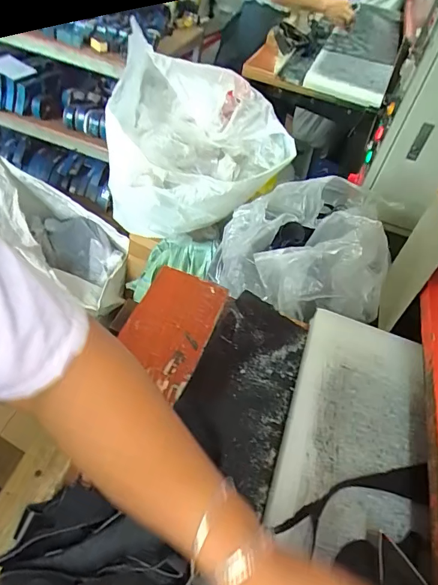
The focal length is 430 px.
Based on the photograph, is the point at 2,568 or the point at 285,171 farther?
the point at 285,171

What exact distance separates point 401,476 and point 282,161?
90.6 cm

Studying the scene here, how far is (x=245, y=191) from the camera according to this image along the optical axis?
111.0 cm

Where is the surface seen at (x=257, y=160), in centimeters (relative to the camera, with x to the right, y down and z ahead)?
(10.7, -37.3, 121.2)

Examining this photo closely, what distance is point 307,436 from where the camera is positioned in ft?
1.636

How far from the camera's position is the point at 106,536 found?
381mm

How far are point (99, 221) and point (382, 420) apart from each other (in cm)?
119.2

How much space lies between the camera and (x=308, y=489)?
0.454m

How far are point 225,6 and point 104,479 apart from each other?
1590 millimetres

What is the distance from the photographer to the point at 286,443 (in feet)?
1.625

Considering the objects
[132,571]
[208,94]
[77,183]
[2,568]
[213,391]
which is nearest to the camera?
[2,568]

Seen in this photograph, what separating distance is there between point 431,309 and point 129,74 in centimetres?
90.3

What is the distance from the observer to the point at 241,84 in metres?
1.123

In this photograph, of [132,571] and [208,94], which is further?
[208,94]

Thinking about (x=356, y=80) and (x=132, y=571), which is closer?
(x=132, y=571)

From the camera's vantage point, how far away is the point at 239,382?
0.564 meters

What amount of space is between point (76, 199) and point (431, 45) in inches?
45.94

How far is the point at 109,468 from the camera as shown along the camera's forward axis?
1.000ft

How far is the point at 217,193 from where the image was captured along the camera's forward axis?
43.80 inches

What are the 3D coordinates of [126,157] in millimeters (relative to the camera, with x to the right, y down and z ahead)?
(-223, -328, 1043)

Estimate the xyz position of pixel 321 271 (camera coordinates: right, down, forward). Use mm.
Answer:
(153, -32, 639)

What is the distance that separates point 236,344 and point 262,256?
0.653 feet

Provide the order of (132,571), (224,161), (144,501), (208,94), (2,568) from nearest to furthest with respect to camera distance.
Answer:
(144,501), (2,568), (132,571), (208,94), (224,161)
